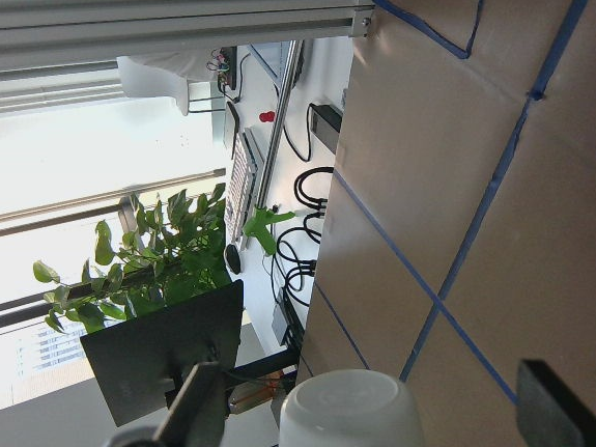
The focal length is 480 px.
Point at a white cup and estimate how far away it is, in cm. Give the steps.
Pixel: (350, 410)
Endpoints: (282, 408), (416, 408)
Apparent span = 416 - 282 = 134 px
Physical span ≈ 5.6 cm
Depth = focal length * physical span / apparent span = 480 * 5.6 / 134 = 20.1 cm
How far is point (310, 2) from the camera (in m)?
0.449
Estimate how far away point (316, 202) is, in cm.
80.1
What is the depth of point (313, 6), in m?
0.454
